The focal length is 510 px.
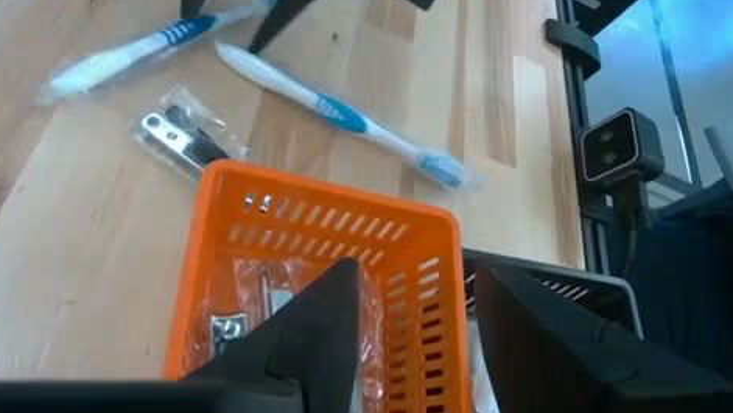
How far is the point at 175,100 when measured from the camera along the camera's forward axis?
266 millimetres

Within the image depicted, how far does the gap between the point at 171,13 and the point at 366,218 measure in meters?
0.172

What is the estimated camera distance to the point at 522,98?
386 mm

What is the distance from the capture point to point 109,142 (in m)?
0.244

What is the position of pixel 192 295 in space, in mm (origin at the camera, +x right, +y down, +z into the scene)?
(-59, 30, 174)

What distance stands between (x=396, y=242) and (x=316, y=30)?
0.537ft

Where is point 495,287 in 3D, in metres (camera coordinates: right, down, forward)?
(0.024, 0.015, 0.092)

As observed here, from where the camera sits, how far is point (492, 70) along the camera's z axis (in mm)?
385

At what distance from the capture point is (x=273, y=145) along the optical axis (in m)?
0.280

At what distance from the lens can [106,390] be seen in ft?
0.114

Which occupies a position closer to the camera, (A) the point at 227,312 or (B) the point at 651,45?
(A) the point at 227,312

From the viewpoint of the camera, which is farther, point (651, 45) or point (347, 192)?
point (651, 45)

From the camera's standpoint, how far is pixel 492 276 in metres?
0.094

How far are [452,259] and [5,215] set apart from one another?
191mm

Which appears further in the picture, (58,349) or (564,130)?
(564,130)

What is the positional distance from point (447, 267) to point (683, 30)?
328.4 centimetres

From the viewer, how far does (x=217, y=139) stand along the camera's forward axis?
268 millimetres
